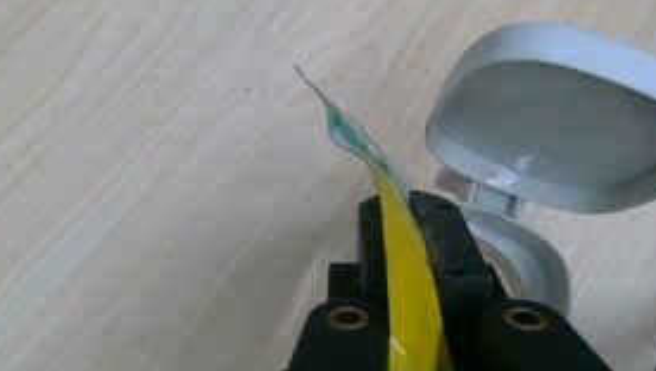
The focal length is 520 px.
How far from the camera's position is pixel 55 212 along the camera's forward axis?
0.905 ft

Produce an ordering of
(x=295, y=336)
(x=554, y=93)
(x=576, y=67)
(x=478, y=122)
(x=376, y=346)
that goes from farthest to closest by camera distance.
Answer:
(x=295, y=336) → (x=478, y=122) → (x=554, y=93) → (x=576, y=67) → (x=376, y=346)

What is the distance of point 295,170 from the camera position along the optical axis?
29.0 centimetres

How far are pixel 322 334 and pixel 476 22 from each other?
29.9 cm

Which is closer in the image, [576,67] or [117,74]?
[576,67]

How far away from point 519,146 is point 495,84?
3.5 centimetres

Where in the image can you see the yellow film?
(414,322)

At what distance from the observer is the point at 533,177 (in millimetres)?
178

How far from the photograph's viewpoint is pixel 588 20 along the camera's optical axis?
1.085 ft

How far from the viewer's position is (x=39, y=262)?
0.269 metres

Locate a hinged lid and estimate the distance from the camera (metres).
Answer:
(571, 136), 0.152 metres

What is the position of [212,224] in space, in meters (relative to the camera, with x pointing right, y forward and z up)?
(-0.061, 0.279, -0.021)

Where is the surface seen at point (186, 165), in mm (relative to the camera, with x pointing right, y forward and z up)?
(-77, 287, 11)

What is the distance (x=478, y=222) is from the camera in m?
0.191

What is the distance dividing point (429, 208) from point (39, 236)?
0.757 ft

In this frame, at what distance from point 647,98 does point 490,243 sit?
0.089 metres

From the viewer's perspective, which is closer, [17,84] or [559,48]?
[559,48]

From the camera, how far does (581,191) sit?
0.573 feet

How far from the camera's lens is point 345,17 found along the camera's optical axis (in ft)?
1.044
